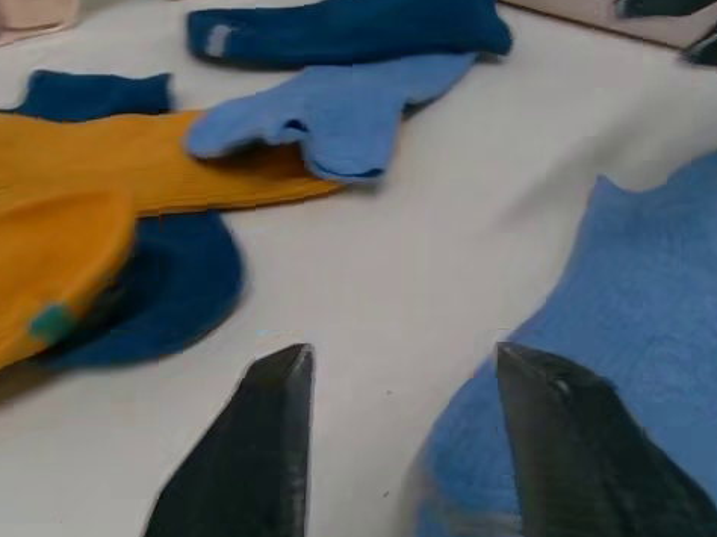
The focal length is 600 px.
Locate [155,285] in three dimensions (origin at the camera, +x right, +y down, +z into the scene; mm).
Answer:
(-70, 6, 204)

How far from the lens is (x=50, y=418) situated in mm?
174

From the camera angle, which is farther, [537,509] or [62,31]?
[62,31]

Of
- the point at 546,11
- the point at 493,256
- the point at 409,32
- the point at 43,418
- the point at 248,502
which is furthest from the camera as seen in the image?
the point at 546,11

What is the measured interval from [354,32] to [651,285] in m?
0.222

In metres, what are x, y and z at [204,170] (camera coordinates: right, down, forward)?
(-0.066, -0.042, 0.258)

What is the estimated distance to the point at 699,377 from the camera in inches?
6.83

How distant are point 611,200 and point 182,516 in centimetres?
22.7

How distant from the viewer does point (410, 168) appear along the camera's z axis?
0.277 metres

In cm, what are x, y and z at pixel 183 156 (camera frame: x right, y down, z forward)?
(-7.7, -4.9, 26.6)

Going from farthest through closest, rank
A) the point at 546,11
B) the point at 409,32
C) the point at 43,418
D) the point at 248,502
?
the point at 546,11
the point at 409,32
the point at 43,418
the point at 248,502

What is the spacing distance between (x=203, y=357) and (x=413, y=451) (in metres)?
0.075

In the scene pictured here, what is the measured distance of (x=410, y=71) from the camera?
13.07 inches

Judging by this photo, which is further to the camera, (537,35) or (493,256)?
(537,35)

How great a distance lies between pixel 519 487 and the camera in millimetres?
88

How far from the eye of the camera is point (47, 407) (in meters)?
0.176

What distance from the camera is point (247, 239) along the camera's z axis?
0.778ft

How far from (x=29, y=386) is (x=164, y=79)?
179 mm

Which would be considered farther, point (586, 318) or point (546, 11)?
point (546, 11)

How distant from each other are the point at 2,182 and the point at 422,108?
206 mm

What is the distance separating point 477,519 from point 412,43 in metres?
0.271

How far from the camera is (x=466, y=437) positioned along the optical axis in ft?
0.520

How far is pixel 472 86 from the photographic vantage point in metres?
0.341
